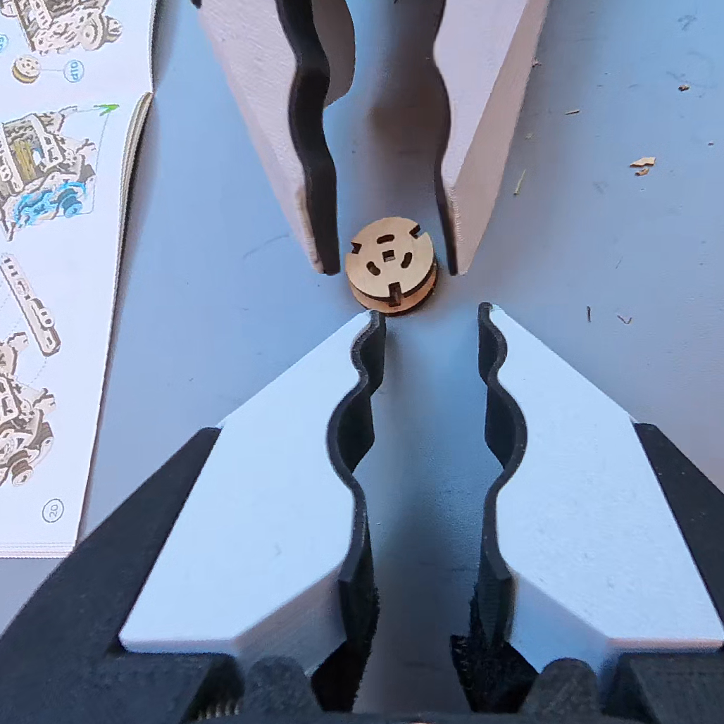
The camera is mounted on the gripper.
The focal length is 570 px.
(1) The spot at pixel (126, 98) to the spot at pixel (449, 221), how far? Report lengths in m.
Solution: 0.139 m
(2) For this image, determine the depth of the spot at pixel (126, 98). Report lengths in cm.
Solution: 21.0 cm
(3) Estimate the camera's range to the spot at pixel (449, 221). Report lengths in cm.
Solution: 13.3 cm
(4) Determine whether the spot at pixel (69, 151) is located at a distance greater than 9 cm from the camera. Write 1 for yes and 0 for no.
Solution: 1
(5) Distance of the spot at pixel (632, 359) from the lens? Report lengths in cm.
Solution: 13.8 cm
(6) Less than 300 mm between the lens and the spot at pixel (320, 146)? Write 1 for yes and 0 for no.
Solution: 1
